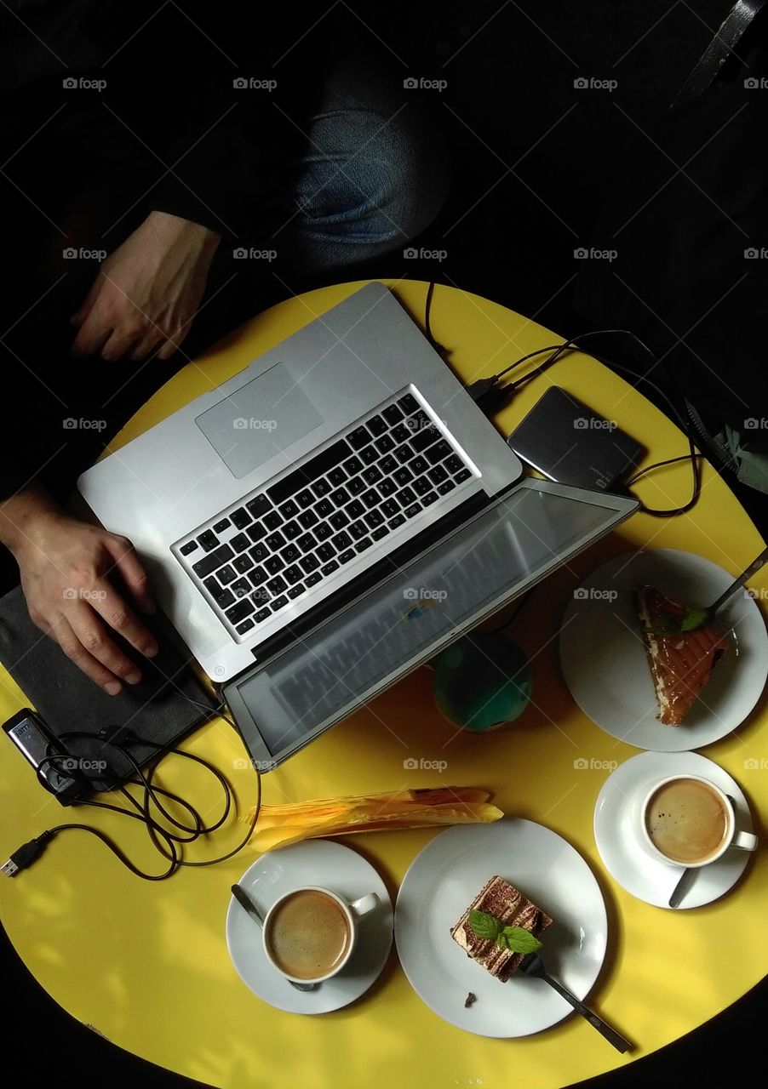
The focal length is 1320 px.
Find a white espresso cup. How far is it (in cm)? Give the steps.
Pixel: (689, 823)
Edge pixels: (635, 807), (756, 840)
Size in pixels = √((756 − 635)² + (840 − 807)²) = 125 px
Real size ≈ 9.9 cm
Distance = focal length × real size / size in pixels = 1320 × 9.9 / 125 = 104.5 cm
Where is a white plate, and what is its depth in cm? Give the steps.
Pixel: (458, 890)
Edge pixels: (497, 1035), (501, 820)
Size in pixels = √((501 − 497)² + (1035 − 820)²) = 215 px
Real size ≈ 17.4 cm
Distance = focal length × real size / size in pixels = 1320 × 17.4 / 215 = 106.8 cm
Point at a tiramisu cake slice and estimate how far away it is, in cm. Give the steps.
Pixel: (675, 653)
Edge pixels: (659, 590), (687, 712)
Size in pixels = √((687 − 659)² + (712 − 590)²) = 125 px
Real size ≈ 10.1 cm
Distance = focal length × real size / size in pixels = 1320 × 10.1 / 125 = 106.7 cm
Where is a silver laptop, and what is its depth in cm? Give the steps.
Pixel: (323, 493)
Edge pixels: (109, 527), (632, 501)
Size in pixels = √((632 − 109)² + (527 − 501)²) = 524 px
Real size ≈ 43.7 cm
Distance = focal length × real size / size in pixels = 1320 × 43.7 / 524 = 110.1 cm
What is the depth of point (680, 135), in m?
1.132
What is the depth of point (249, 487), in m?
1.100
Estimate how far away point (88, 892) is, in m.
1.090
